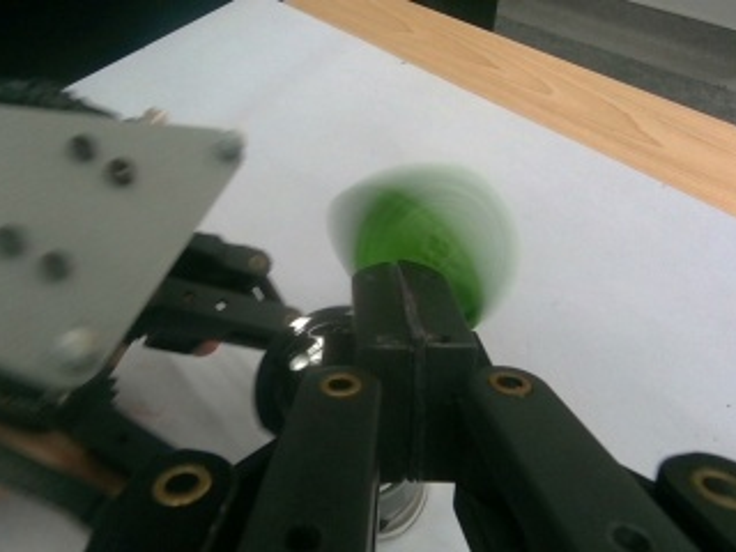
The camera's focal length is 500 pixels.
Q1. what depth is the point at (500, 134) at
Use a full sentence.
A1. The point at (500, 134) appears at a camera distance of 31.2 centimeters.

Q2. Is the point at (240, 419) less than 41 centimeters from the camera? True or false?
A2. true

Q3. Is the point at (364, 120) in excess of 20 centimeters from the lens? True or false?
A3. true

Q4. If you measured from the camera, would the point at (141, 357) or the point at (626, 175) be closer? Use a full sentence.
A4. Comparing the point at (141, 357) with the point at (626, 175), the nearer to the camera is the point at (141, 357).

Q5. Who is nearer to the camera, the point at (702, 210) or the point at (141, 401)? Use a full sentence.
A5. Of the point at (702, 210) and the point at (141, 401), the camera is closer to the point at (141, 401).

